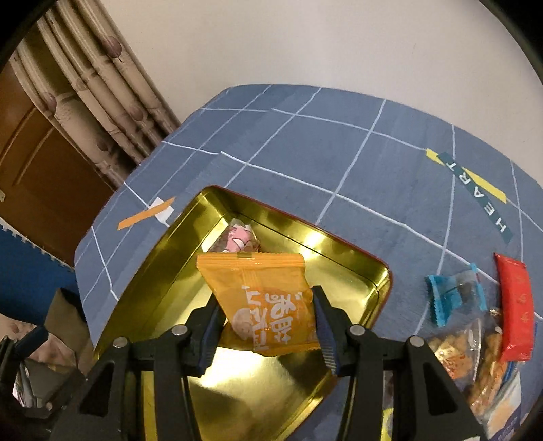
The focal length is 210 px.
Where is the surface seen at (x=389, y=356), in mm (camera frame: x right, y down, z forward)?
(47, 48, 61)

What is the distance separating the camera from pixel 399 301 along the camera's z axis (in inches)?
5.37

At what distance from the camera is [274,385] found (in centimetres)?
13.3

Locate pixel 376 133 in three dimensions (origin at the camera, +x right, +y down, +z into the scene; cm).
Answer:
(14.5, -13.5, 22.7)

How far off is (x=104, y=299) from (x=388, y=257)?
0.363 meters

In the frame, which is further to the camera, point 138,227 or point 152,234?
point 138,227

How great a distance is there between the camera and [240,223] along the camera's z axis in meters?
0.177

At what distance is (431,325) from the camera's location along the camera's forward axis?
0.384 feet

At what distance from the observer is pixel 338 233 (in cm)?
18.1

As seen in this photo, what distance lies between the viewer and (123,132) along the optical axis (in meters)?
0.666

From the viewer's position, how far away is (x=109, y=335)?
0.149 meters

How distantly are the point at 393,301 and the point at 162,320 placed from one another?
0.220 m

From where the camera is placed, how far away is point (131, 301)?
0.541ft

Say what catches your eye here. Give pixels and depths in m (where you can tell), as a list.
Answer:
- gold tin (380,288)
- single pink snack (237,239): 0.169 m

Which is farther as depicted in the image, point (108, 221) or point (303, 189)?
point (108, 221)

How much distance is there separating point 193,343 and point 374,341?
70 mm

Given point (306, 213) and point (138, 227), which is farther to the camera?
point (138, 227)

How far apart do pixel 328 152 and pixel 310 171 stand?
0.039 meters
